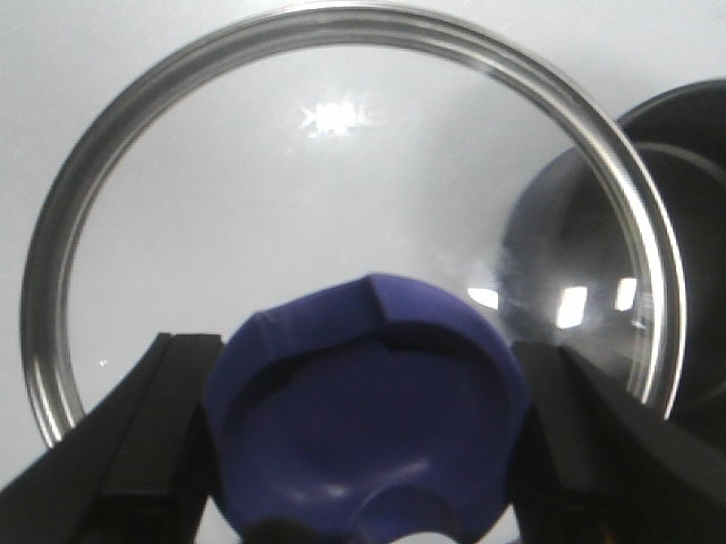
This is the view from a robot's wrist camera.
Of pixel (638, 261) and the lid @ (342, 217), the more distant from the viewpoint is the lid @ (342, 217).
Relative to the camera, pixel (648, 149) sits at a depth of 30.7 cm.
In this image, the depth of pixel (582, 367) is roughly 9.3 cm.
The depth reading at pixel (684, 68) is 31.1 cm.
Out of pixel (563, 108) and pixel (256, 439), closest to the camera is pixel (256, 439).
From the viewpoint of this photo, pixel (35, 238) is 13.9 cm away.
